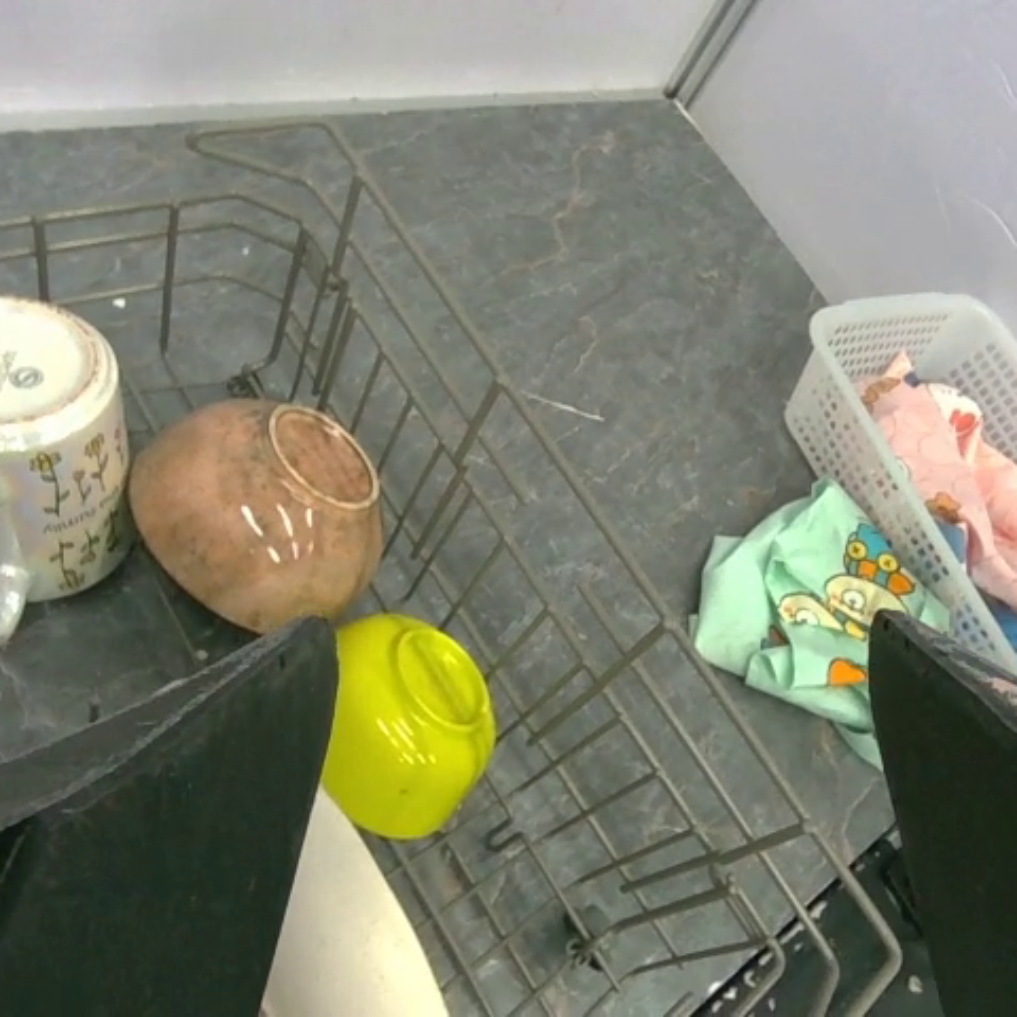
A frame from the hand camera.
Q1. Is the speckled tan glazed bowl near (x=255, y=475) more or less of a hazard to an arm working on the right side of the view than to one on the left?
A) less
B) more
A1. A) less

Q2. A puck slides from the speckled tan glazed bowl near (x=255, y=475) horizontally toward the right border of the image. Will it go over the image's central vertical line?
A) no
B) yes
A2. B) yes

